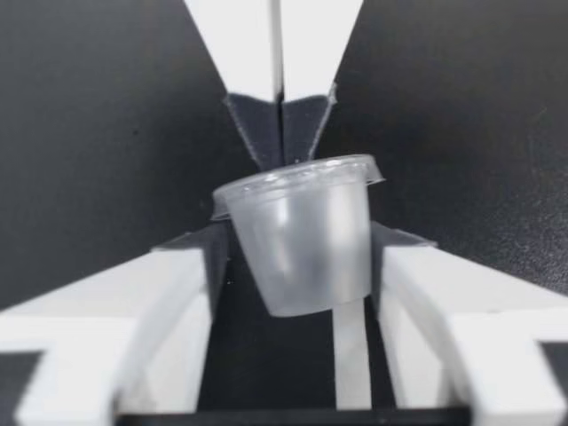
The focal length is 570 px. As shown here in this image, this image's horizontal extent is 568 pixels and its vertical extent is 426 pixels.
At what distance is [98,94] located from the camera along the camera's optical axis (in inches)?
7.36

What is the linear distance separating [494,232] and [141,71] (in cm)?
12.4

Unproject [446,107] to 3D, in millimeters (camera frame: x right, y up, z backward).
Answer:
(46, 32, -179)

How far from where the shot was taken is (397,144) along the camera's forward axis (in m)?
0.17

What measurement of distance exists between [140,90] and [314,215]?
102mm

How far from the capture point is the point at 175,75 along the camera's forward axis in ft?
0.62

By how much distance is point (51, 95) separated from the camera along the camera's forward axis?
18.8cm

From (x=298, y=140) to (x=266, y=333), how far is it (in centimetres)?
5.4

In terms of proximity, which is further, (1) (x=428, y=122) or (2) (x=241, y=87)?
(1) (x=428, y=122)

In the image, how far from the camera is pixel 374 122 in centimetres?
17.8

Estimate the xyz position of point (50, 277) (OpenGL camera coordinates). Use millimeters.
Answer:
(-72, -19, -162)

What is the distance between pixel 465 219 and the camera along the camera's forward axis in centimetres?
16.4

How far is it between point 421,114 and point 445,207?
1.29 inches

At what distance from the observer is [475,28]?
19.1 centimetres

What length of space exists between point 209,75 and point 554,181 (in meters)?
0.11

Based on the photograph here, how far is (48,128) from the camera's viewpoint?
18.2 cm

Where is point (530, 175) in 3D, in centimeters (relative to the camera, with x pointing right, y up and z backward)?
(6.8, 1.0, -16.9)

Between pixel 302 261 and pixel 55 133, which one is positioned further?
pixel 55 133

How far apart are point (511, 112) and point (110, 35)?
13.7cm

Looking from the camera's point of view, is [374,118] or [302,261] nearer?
[302,261]

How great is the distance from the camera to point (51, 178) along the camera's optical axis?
17.5cm
